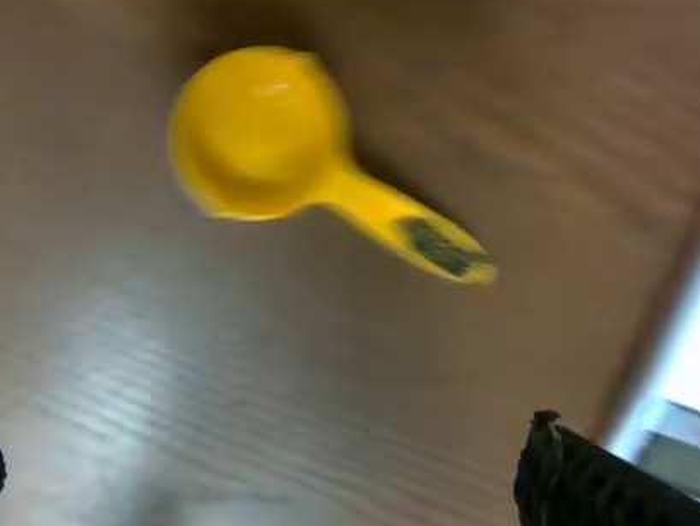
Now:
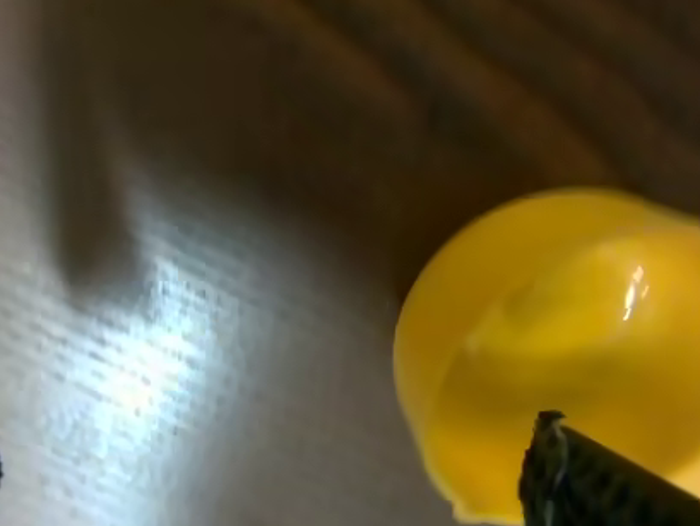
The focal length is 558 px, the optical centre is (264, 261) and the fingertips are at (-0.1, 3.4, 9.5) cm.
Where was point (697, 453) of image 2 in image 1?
[319, 178]
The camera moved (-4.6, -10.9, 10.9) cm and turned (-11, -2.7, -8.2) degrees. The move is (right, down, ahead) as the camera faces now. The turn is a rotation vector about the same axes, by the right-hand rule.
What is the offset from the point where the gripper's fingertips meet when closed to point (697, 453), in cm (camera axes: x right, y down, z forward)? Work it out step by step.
Match in image 1: (319, 178)
Lens distortion: small
With the camera's turn undone = (319, 178) rotated by (11, 2.7, 8.2) degrees = (369, 75)
Parallax in y = 75 - 453 = -378 px
Pixels from centre = 75 - 261 = -186 px
Depth = (focal length * move down - pixels from centre * move ahead) / parallax = (558 * (-10.9) - (-186) * 10.9) / (-378) = (-6082.2 - (-2027.4)) / (-378) = -4054.8 / (-378) = 10.7 cm
Right of the camera = (x - centre x) * depth / focal length = (697 - 264) * 10.7 / 558 = 8.3 cm
Down from the camera = (y - centre y) * depth / focal length = (453 - 261) * 10.7 / 558 = 3.7 cm
From the fingertips = (right, down, depth) - fingertips = (8.3, 3.7, 10.7) - (-0.1, 3.4, 9.5) = (8.4, 0.3, 1.2) cm
Would closing now pinch that exact spot? no
